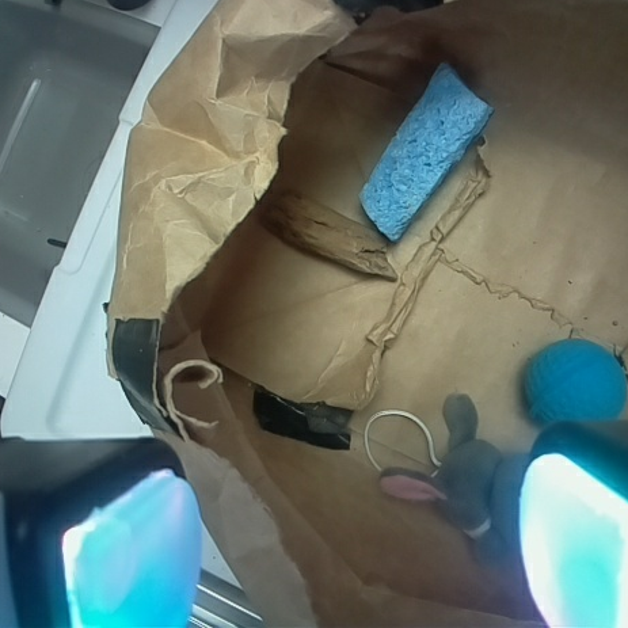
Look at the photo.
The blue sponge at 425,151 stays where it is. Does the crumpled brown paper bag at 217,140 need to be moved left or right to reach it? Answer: Right.
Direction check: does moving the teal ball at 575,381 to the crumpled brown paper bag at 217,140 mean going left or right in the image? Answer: Left.
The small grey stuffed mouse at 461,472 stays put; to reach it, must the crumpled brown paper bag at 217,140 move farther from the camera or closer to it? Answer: Farther.
